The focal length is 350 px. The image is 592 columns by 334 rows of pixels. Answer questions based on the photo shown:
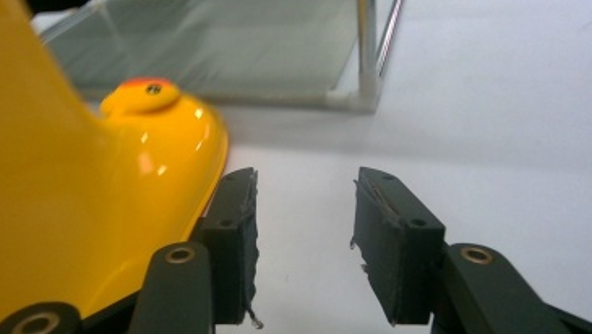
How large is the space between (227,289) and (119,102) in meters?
0.172

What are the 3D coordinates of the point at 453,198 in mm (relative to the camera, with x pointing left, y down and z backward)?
(-78, 16, -180)

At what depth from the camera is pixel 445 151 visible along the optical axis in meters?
0.204

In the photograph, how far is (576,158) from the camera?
0.608ft

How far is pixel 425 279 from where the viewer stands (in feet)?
0.244

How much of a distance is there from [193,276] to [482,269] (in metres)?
0.053

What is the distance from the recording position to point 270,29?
0.357m

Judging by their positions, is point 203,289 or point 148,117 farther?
point 148,117

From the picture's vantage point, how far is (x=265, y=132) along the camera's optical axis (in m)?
0.243

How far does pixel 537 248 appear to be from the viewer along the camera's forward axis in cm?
15.5

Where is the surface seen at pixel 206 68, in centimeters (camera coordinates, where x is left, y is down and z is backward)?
(8.2, -9.0, -32.3)

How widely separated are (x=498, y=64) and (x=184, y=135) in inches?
8.58

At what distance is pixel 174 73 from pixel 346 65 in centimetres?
16.0

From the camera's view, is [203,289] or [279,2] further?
[279,2]

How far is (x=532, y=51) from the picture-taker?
0.844 feet

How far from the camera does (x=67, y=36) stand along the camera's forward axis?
1.535 feet

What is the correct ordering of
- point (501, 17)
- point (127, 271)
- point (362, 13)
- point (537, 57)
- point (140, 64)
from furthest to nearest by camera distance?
point (140, 64) > point (501, 17) > point (537, 57) > point (362, 13) > point (127, 271)

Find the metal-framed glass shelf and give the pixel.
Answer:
(258, 38)
